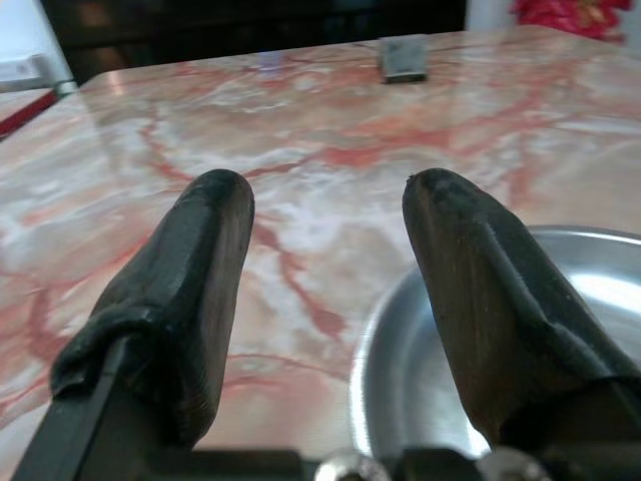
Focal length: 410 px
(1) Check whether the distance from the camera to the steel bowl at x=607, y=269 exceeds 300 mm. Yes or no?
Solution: no
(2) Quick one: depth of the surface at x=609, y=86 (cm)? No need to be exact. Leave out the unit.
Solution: 47
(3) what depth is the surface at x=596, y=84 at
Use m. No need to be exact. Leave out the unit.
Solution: 0.47
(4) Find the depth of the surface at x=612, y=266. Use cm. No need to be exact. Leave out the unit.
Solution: 20
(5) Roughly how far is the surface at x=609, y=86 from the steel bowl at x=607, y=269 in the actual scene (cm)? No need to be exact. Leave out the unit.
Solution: 39
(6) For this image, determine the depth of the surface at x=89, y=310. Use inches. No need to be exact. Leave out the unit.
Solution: 10
